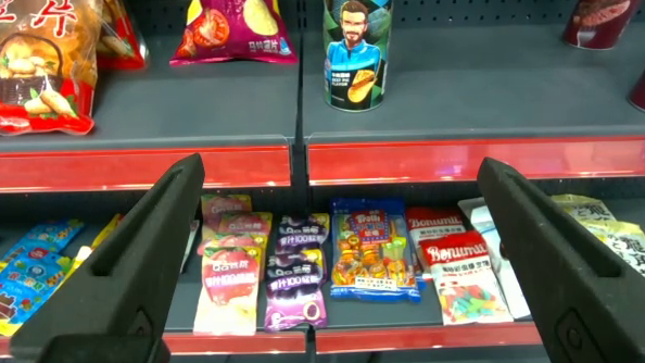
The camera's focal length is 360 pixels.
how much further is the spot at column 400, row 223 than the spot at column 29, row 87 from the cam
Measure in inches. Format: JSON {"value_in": 15.7}
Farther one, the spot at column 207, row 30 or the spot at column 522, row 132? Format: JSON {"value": "spot at column 207, row 30"}
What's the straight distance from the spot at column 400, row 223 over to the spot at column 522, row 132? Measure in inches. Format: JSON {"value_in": 17.0}
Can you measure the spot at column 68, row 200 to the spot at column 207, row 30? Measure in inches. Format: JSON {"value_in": 26.7}
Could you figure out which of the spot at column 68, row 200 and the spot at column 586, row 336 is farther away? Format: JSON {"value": "spot at column 68, row 200"}
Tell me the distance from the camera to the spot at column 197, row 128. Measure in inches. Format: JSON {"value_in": 13.9}
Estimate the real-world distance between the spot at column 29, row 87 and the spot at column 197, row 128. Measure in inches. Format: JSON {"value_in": 6.9}
